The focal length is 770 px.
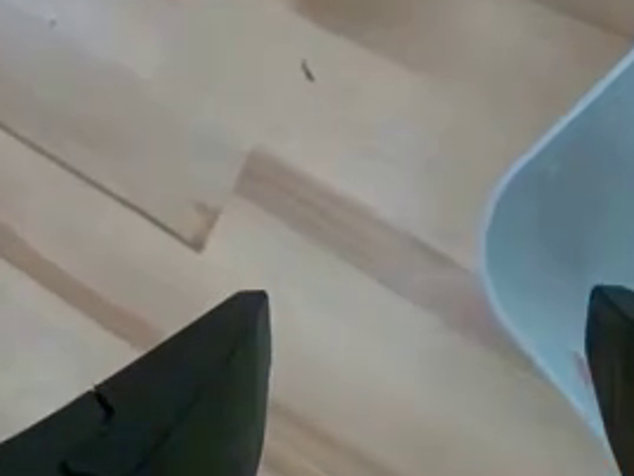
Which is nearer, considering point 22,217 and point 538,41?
point 538,41

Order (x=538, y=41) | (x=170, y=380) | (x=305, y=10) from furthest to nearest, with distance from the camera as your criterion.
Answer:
(x=305, y=10) → (x=538, y=41) → (x=170, y=380)

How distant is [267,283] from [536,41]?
0.12m

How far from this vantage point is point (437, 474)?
0.25m

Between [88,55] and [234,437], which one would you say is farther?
[88,55]

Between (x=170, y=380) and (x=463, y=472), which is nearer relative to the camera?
(x=170, y=380)

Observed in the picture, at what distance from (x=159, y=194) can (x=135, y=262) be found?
2.6 centimetres

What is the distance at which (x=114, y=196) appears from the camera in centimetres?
27.7

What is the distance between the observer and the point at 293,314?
10.29 inches

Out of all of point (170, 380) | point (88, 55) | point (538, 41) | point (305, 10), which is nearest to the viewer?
point (170, 380)

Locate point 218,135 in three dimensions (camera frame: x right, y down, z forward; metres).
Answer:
(-0.033, -0.035, 0.261)

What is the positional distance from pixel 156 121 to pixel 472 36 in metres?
0.11

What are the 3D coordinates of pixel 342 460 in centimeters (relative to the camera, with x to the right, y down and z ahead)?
(0.9, 7.5, 26.4)

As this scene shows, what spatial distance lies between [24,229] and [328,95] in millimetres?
127

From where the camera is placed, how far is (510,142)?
0.23 metres

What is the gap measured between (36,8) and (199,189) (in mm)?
89

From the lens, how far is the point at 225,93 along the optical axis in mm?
258

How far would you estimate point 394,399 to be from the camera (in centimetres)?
25.4

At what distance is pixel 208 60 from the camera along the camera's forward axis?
0.846 ft

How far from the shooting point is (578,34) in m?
0.22

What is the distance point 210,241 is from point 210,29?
0.234 ft

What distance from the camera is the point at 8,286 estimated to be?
0.30m

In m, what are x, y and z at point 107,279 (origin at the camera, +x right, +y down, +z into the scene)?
(-0.075, 0.014, 0.282)
